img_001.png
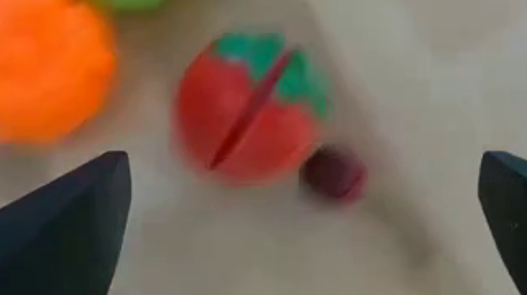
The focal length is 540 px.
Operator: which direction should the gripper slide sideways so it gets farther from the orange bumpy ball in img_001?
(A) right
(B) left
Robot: A
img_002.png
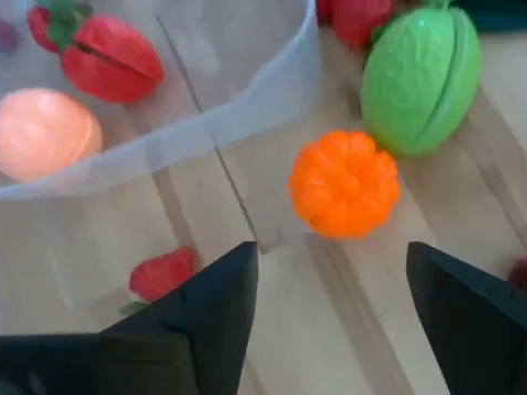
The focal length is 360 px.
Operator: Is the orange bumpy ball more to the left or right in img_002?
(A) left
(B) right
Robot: B
